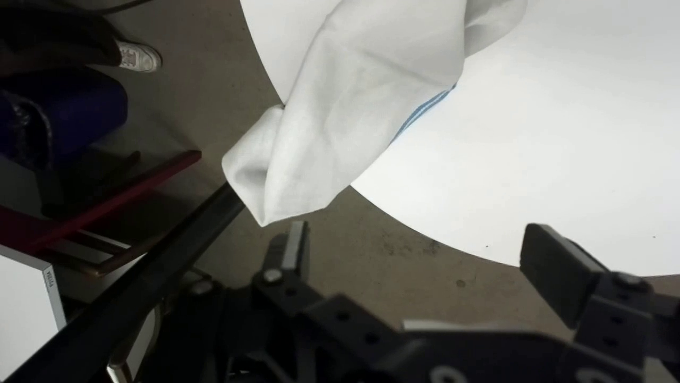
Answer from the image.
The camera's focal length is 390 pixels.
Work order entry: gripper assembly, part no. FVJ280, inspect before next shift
Query: Is the towel near (366, 95) less than 70 cm from the camera? Return a boolean.
Result: true
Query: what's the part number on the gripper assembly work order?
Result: The part number is FVJ280.
Query: Say the depth of point (628, 263).
Result: 57.9 cm
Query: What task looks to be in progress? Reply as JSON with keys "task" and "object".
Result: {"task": "probably picking up or folding a cloth", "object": "white cloth"}
Query: Any idea how far point (398, 267) is from the towel near (366, 95)?
Result: 140.7 cm
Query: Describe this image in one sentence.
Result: A wrist or gripper camera view of a white cloth with blue stripes hanging over the edge of a round white table, with black gripper parts in the foreground and a cluttered floor at left.
Query: Give me the direct distance from point (31, 116) to point (295, 20).
Result: 108.6 cm
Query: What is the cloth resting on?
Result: a round white tabletop
